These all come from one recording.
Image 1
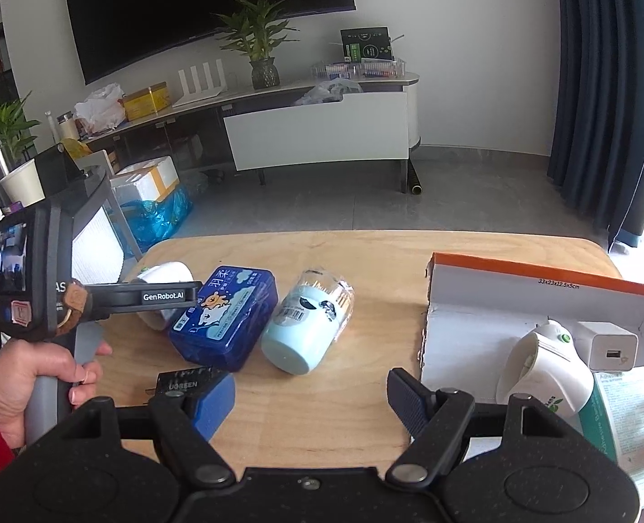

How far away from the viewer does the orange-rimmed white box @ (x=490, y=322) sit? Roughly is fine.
24 cm
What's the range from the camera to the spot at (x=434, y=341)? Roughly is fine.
23 cm
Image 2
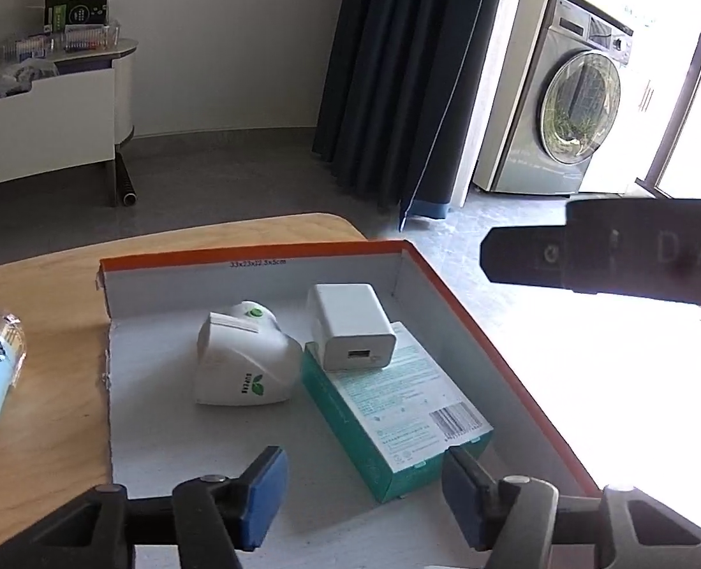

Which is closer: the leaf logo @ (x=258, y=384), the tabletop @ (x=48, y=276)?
the leaf logo
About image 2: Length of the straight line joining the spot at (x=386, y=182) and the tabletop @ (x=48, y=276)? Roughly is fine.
110 cm
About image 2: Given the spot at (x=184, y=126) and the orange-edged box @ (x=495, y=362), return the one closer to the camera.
the orange-edged box @ (x=495, y=362)
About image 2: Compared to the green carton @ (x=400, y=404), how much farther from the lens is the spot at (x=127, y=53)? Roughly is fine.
76 cm
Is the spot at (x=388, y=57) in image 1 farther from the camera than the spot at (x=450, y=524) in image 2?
yes
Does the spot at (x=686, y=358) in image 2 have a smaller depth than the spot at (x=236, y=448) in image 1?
no
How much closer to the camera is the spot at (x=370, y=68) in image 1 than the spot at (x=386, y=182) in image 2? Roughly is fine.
25 cm
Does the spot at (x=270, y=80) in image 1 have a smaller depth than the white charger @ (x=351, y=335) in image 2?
no
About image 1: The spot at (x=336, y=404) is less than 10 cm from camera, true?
no
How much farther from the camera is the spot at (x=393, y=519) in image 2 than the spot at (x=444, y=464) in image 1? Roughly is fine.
16 cm
